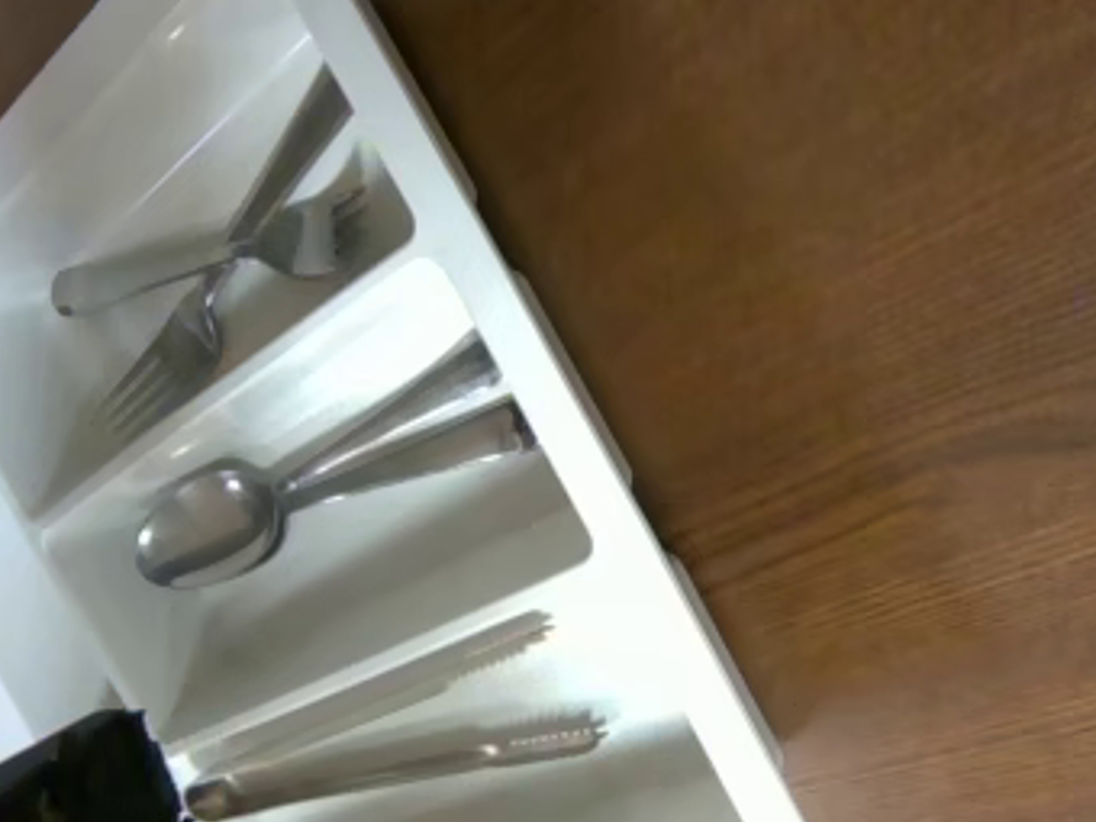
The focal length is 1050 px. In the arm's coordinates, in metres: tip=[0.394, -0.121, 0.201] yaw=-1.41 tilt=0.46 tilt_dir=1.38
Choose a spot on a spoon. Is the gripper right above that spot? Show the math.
Spoon: pixel (291, 243)
Where the gripper would land: (988, 321)
Error right in the image ~ -0.228 m
Error up in the image ~ 0.008 m
Image right, in the arm's axes = (cos(yaw), sin(yaw)) = (cos(-1.41), sin(-1.41)) = (0.160, -0.987)
Image up, in the arm's axes = (-sin(yaw), cos(yaw)) = (0.987, 0.160)
Move = error right * image right + error up * image up = -0.228 * (0.160, -0.987) + 0.008 * (0.987, 0.160) = (-0.029, 0.226) m
Goal = tip + move = (0.394, -0.121) + (-0.029, 0.226) = (0.365, 0.105) m
Length of the move = sqrt((-0.029)**2 + 0.226**2) = 0.228 m
Lined up (within 0.02 m)? 0.228 >= 0.02, so no
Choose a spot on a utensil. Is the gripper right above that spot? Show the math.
Utensil: pixel (233, 794)
Where the gripper would land: (988, 321)
Error right in the image ~ -0.296 m
Error up in the image ~ -0.240 m
Image right, in the arm's axes = (cos(yaw), sin(yaw)) = (cos(-1.41), sin(-1.41)) = (0.160, -0.987)
Image up, in the arm's axes = (-sin(yaw), cos(yaw)) = (0.987, 0.160)
Move = error right * image right + error up * image up = -0.296 * (0.160, -0.987) + (-0.240) * (0.987, 0.160) = (-0.284, 0.254) m
Goal = tip + move = (0.394, -0.121) + (-0.284, 0.254) = (0.110, 0.133) m
Length of the move = sqrt((-0.284)**2 + 0.254**2) = 0.381 m
Lined up (within 0.02 m)? 0.381 >= 0.02, so no
